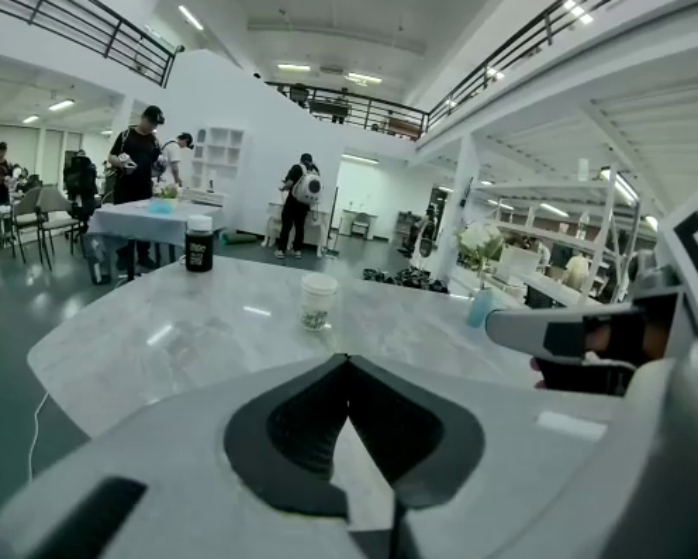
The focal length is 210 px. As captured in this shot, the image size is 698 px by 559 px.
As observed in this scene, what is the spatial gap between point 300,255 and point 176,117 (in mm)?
3634

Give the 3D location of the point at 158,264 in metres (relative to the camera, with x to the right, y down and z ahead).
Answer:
(-1.721, -0.089, 1.545)

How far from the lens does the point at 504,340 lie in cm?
11.8

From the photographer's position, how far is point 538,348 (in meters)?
0.098

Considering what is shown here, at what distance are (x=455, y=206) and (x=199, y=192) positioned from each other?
13.026ft

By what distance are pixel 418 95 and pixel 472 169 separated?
538.5cm

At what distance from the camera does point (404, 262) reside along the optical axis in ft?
14.198

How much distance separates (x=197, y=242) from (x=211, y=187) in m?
3.549

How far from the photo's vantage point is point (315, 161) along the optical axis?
3.323 metres

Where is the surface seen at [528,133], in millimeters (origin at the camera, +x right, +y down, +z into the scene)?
(2673, -2060, 2116)

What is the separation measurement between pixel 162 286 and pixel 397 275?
2.807 meters

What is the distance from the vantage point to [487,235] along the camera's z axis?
0.509 meters

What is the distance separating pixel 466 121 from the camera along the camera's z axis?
8.012ft

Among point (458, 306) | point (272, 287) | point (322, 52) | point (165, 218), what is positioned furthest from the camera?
point (322, 52)

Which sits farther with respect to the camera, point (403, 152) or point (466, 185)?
point (403, 152)

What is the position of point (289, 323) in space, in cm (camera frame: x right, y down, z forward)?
(-12.8, 9.6, 45.2)

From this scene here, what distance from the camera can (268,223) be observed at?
127.62 inches

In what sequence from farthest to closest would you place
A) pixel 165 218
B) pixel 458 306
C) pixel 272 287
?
1. pixel 165 218
2. pixel 458 306
3. pixel 272 287

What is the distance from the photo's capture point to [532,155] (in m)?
2.745

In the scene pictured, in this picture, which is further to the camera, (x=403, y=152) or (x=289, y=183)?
(x=403, y=152)

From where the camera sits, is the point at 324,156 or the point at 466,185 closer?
the point at 466,185

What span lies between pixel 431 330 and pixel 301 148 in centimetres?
372.2

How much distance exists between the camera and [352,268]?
129.99 inches
